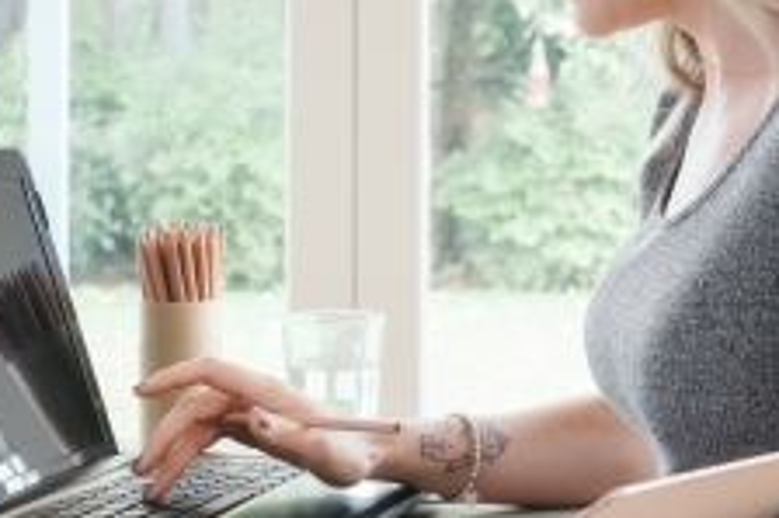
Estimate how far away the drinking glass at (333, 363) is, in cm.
168.5
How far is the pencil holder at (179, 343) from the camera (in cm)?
172.0
